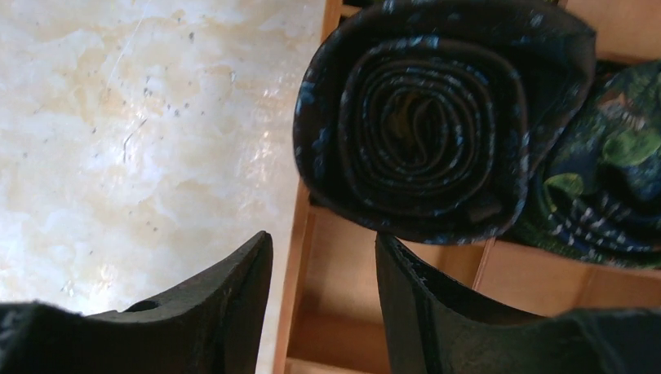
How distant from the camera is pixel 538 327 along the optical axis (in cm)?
4.1

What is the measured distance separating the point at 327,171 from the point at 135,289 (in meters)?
0.178

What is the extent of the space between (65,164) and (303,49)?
0.538 feet

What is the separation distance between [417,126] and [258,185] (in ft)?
0.332

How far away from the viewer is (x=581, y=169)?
4.88 inches

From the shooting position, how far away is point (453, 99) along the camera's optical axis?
145 mm

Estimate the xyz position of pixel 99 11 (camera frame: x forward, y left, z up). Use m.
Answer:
(0.193, 0.126, 0.096)

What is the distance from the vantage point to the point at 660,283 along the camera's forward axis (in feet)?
0.547

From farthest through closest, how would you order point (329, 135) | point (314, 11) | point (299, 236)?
point (314, 11)
point (299, 236)
point (329, 135)

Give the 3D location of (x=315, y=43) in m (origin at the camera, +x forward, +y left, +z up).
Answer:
(0.187, 0.008, 0.076)

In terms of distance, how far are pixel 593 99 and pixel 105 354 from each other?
150mm

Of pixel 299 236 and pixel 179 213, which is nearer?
pixel 299 236

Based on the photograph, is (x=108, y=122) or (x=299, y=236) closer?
(x=299, y=236)

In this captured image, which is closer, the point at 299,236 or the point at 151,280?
the point at 299,236

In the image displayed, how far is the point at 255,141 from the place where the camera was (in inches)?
8.01

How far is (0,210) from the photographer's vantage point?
0.231 m

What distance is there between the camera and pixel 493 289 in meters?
0.208

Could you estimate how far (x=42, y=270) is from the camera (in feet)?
0.787

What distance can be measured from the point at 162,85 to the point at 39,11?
0.254 feet

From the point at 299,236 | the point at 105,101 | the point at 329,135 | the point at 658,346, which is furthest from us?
the point at 105,101

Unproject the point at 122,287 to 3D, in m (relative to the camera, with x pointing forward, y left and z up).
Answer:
(0.237, 0.140, -0.068)

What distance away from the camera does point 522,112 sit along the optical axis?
0.411 ft

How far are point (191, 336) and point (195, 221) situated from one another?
16.8 cm
